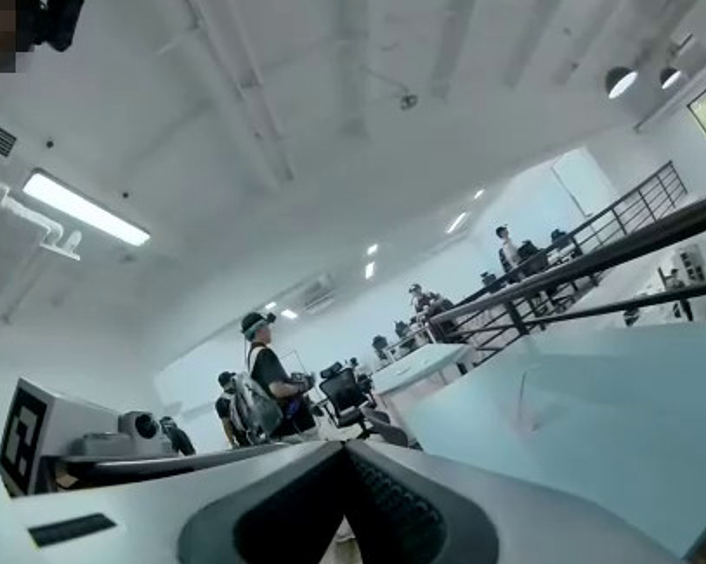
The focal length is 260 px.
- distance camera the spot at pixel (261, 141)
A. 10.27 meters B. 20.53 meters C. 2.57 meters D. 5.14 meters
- C
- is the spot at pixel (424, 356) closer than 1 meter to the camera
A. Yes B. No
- B
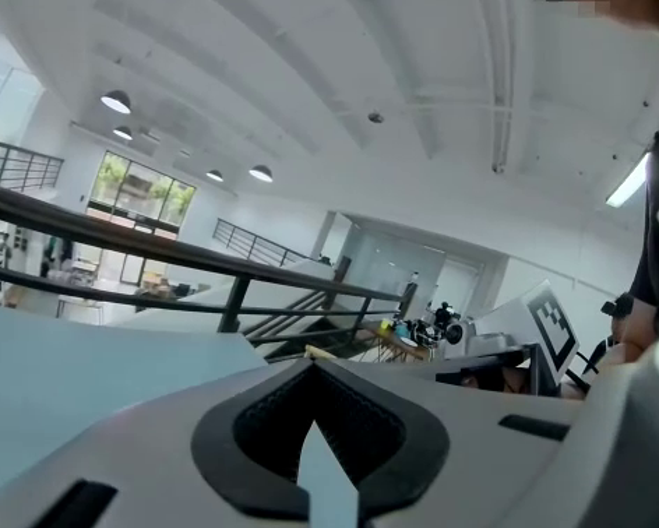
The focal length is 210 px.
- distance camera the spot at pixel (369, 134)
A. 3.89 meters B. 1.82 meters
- A
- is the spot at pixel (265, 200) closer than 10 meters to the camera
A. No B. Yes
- B
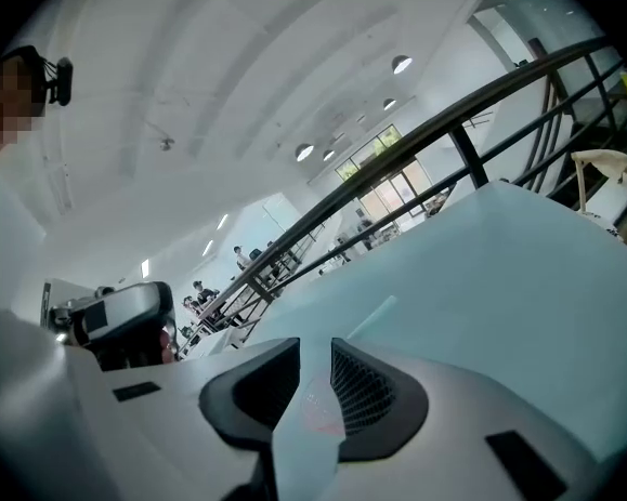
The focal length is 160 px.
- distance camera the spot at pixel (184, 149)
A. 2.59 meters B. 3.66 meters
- A
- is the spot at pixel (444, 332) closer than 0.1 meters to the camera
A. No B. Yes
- A
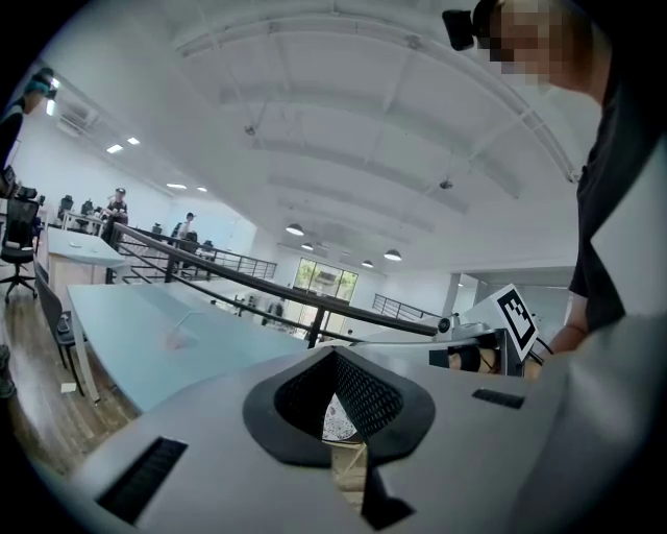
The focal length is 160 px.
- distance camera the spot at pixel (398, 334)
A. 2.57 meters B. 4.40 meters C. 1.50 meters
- A
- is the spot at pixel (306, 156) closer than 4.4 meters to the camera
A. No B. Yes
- B
